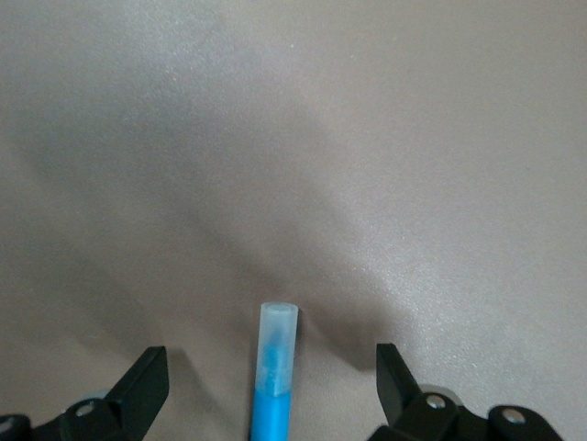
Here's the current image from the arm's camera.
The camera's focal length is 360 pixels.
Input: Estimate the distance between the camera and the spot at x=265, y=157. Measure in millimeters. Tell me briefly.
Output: 150 millimeters from the camera.
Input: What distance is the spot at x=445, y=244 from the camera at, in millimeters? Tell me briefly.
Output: I'd estimate 151 millimeters.
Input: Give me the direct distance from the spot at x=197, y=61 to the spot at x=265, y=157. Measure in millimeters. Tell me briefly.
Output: I get 50 millimeters.
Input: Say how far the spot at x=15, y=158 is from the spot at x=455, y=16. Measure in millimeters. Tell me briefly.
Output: Roughly 196 millimeters.
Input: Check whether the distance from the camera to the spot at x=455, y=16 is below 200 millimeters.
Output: Yes
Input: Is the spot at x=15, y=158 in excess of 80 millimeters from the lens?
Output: Yes
